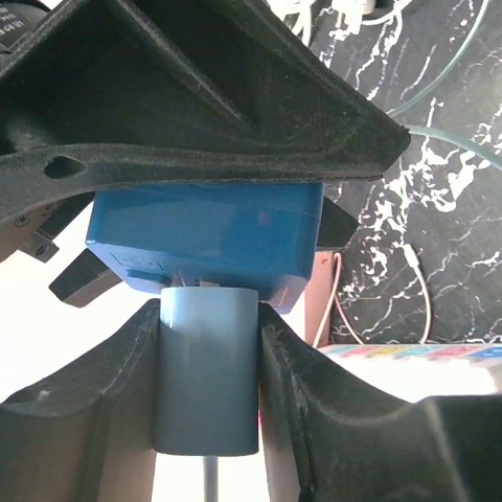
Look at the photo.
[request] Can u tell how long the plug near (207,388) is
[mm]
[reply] Maybe 40mm.
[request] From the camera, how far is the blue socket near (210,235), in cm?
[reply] Around 11.2cm.
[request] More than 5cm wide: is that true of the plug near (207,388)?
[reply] no
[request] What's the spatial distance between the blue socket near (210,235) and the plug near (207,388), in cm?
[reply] I'd say 3.7cm.
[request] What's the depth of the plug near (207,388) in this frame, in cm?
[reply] Depth: 11.0cm.
